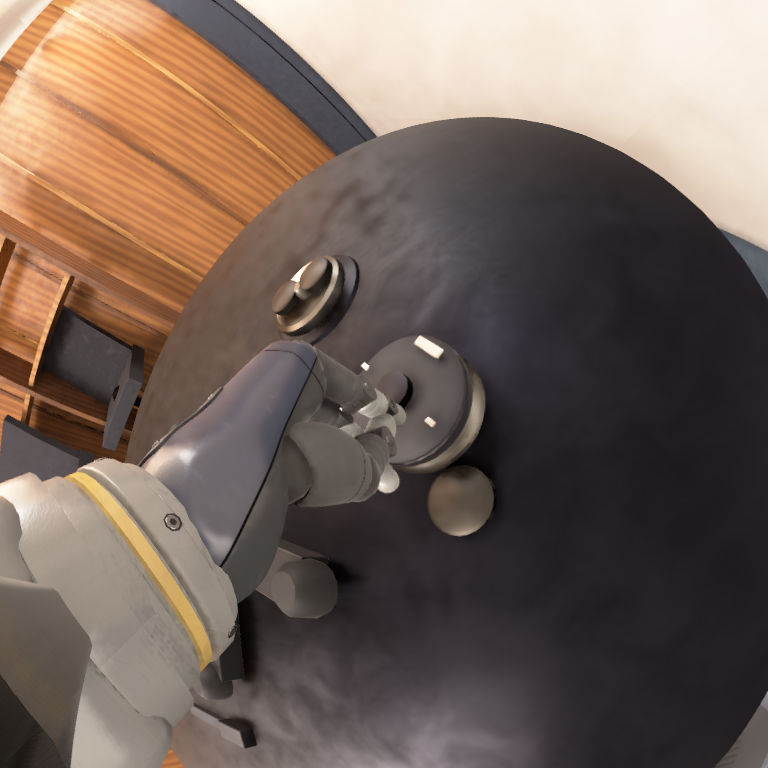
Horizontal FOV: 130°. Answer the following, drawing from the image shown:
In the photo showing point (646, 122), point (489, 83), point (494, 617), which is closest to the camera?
point (494, 617)

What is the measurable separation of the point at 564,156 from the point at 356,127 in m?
1.998

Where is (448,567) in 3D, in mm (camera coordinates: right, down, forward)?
(45, 129, 212)

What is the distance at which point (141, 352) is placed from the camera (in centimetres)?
157.0

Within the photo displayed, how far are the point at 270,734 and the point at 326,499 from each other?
390 mm

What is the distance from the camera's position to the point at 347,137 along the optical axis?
5.613 feet

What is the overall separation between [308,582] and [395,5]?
1659 millimetres

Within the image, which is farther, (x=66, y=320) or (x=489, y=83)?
(x=66, y=320)

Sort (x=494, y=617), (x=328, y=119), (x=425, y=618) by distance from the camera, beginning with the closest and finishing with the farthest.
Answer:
1. (x=494, y=617)
2. (x=425, y=618)
3. (x=328, y=119)

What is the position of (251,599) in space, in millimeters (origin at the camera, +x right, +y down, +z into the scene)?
(-150, 244, 310)

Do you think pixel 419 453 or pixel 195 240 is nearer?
pixel 419 453

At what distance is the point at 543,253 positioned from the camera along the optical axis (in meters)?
0.257

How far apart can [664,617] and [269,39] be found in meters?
2.408

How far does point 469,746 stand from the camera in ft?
0.447

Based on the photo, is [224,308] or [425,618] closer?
[425,618]

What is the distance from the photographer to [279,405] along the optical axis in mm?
101

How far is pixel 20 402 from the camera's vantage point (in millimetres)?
1251

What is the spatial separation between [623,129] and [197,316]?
1473mm

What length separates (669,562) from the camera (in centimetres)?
12.8

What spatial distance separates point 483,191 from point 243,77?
1959 millimetres

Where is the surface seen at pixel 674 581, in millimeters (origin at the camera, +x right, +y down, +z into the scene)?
(169, 115, 121)

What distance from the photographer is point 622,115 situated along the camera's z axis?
0.665 meters

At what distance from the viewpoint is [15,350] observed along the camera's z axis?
44.99 inches
